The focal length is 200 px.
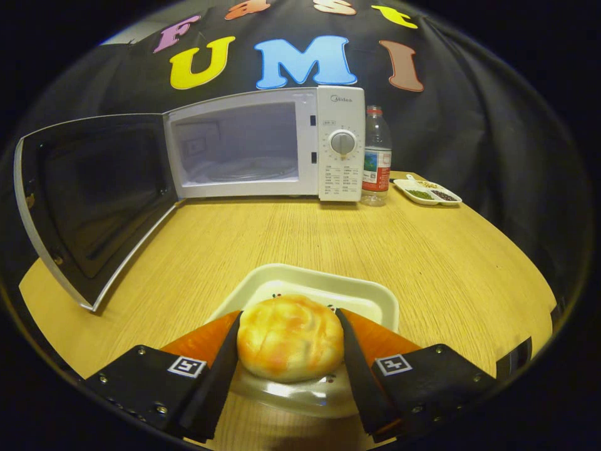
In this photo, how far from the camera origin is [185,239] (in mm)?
289

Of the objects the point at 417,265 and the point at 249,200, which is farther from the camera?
the point at 249,200

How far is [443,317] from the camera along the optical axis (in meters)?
0.146

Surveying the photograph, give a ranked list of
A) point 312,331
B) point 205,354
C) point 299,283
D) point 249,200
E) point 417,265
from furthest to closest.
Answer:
point 249,200 > point 417,265 > point 299,283 > point 312,331 > point 205,354

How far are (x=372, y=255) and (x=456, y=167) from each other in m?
0.690

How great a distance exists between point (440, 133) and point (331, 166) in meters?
0.580

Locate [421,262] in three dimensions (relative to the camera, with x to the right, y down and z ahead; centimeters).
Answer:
(15.7, 5.3, 22.8)

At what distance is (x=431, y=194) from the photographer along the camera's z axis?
1.377ft

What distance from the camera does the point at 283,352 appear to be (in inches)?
3.32

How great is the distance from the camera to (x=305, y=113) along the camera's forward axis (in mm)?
299

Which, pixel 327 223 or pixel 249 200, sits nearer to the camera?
pixel 327 223

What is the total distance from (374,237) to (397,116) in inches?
22.60

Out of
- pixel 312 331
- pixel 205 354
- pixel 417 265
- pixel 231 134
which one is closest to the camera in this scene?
pixel 205 354

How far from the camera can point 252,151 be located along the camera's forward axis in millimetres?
374

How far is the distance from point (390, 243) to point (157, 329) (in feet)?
1.030

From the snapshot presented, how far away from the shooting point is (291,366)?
7.9 centimetres

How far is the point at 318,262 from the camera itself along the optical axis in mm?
245

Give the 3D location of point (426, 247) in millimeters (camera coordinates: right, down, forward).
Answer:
(183, 33, 255)

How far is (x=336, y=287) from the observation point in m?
0.181

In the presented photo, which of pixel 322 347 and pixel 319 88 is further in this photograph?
pixel 319 88

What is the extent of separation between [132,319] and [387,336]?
25.2 cm

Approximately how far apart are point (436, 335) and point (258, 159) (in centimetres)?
42.4

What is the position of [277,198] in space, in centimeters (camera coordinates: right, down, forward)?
(-4.7, -6.2, 40.8)
